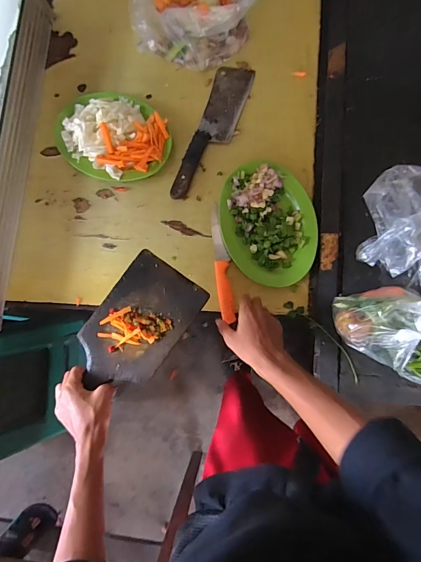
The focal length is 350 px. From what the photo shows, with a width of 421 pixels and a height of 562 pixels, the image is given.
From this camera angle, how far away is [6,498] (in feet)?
4.886

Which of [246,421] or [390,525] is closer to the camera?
[390,525]

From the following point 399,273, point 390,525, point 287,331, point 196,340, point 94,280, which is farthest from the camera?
point 196,340

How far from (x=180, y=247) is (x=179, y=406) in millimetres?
979

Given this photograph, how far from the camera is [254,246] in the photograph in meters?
0.677

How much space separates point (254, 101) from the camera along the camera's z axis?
2.412ft

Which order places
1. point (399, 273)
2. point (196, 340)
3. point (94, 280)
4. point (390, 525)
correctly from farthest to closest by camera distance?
point (196, 340)
point (94, 280)
point (399, 273)
point (390, 525)

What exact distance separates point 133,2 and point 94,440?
817mm

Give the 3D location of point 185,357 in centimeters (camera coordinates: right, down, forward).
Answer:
(-10.5, 32.5, 147.7)

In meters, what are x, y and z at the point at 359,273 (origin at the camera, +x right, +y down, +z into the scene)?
(0.280, -0.014, 0.657)

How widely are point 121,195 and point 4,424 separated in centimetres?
59.6

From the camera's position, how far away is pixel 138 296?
1.903 feet

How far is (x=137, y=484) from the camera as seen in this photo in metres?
1.490

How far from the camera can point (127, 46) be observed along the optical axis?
2.549ft

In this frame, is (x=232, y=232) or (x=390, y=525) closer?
(x=390, y=525)

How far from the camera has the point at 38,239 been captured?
2.415 feet

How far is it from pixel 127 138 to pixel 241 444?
0.615 meters

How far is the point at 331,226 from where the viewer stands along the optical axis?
0.670 metres

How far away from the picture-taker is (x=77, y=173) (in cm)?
74.5

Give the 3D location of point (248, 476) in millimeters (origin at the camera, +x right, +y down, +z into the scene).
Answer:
(50, 255, 455)

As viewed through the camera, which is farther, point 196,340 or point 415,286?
point 196,340

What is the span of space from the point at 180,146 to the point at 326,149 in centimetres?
29.4

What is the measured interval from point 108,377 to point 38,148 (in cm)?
55.1
